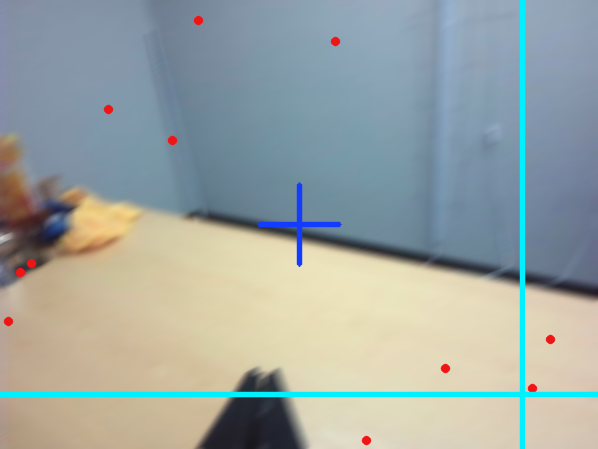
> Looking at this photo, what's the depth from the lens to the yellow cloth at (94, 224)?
94 centimeters
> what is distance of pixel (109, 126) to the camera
241 centimeters
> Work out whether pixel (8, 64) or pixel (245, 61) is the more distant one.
pixel (245, 61)
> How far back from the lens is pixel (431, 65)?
180 centimeters
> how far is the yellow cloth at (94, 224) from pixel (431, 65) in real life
148 centimeters
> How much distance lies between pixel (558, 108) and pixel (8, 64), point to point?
234 centimeters
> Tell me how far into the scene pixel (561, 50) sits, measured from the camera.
155 centimeters
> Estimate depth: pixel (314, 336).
61 centimeters
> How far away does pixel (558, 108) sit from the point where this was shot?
164 centimeters
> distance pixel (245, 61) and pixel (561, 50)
147 centimeters
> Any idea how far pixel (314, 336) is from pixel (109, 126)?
222 centimeters
